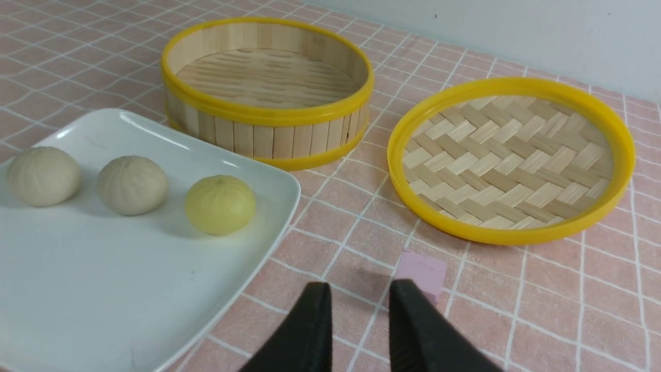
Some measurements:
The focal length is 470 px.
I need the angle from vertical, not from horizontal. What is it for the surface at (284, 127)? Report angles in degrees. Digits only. 0
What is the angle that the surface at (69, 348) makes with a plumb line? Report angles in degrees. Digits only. 90
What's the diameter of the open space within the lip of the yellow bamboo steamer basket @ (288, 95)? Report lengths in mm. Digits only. 216
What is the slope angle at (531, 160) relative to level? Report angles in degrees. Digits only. 25
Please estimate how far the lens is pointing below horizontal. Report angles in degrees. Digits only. 40
